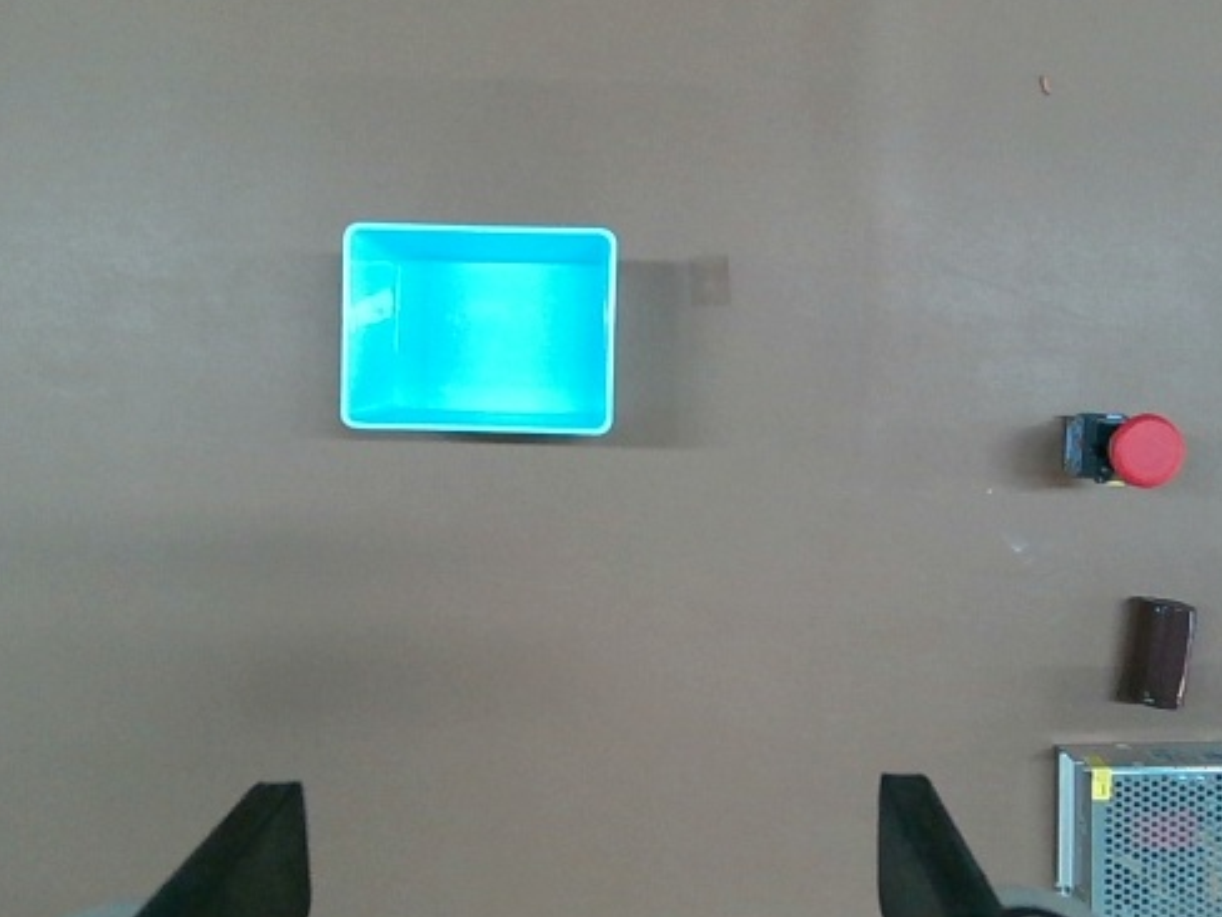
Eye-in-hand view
Quick check: the red cap wider than 60 mm? Answer yes or no.
No.
Along the viewing direction, how far away is the red cap?
About 499 mm.
